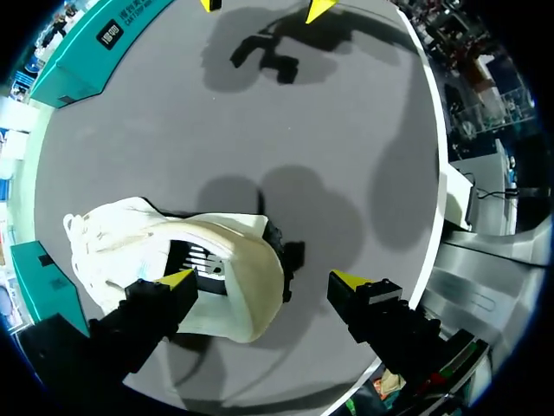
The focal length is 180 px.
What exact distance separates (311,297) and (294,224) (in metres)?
0.093

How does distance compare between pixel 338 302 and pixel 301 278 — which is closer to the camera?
pixel 338 302

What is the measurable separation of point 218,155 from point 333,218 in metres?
0.145

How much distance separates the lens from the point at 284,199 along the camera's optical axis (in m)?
0.194

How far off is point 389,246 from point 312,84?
23.2 centimetres

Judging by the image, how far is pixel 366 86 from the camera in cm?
19.3

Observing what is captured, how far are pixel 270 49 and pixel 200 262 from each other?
280 millimetres

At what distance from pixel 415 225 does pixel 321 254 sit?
0.154 m

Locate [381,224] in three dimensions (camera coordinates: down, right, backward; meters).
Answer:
(0.021, 0.138, -0.199)

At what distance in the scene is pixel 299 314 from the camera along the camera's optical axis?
0.199 meters

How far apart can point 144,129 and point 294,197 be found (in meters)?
0.215

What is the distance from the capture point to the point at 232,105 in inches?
7.42

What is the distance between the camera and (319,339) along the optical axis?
0.202 m

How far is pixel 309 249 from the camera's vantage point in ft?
0.645

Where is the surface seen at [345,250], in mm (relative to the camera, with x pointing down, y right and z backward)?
(51, 88, -198)

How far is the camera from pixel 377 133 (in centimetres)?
19.5

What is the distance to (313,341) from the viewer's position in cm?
20.2

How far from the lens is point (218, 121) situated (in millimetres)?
189

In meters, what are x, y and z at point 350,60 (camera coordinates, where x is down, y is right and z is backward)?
(-0.222, 0.120, -0.190)
